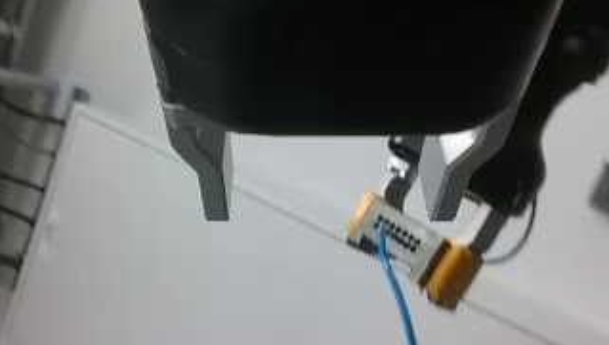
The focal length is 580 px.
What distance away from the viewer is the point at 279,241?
1.303m

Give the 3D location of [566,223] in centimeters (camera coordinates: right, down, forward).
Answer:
(59.0, 11.7, 133.1)

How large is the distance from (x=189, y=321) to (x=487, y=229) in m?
1.216

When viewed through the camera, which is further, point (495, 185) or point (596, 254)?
point (596, 254)

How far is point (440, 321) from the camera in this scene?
1173 mm

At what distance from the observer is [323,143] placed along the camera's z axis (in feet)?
4.925

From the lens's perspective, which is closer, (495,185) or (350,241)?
(495,185)

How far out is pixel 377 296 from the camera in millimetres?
1218

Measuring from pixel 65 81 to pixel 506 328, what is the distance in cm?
148.3

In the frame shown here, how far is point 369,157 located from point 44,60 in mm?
1145

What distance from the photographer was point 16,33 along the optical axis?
172.6 cm

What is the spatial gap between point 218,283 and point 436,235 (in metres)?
1.145

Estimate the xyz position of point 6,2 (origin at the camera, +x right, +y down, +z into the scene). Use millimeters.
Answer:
(-877, -500, 1697)

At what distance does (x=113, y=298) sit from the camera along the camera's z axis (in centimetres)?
147.1

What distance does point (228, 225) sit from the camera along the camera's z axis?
135.2 centimetres

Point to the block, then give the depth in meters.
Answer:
(396,237), 0.280 meters

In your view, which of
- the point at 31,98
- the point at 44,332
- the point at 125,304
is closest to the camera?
the point at 125,304

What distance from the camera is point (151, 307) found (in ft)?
4.679
